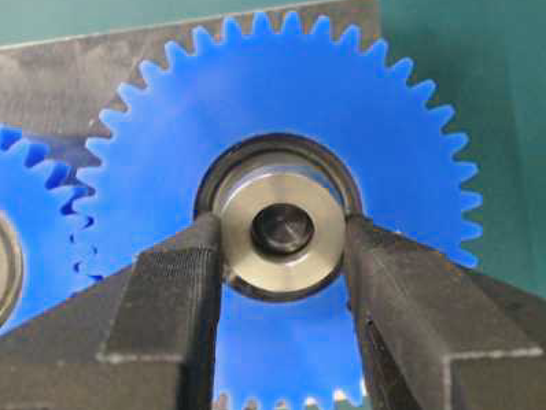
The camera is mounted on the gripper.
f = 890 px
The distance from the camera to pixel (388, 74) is 182 mm.
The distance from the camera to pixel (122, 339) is 92 mm.
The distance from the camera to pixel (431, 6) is 247 mm.
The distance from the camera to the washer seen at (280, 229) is 174 mm.
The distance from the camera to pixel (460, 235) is 187 mm.
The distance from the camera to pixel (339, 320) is 183 mm.
